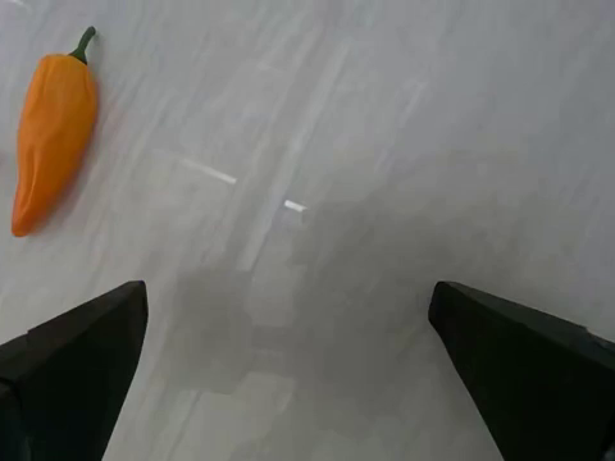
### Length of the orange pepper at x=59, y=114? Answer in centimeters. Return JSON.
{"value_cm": 5.8}

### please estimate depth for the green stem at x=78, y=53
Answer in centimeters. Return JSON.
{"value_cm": 12.7}

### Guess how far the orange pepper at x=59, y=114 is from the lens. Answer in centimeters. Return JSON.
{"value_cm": 12.1}

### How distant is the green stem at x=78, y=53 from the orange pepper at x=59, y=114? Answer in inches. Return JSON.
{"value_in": 0.8}

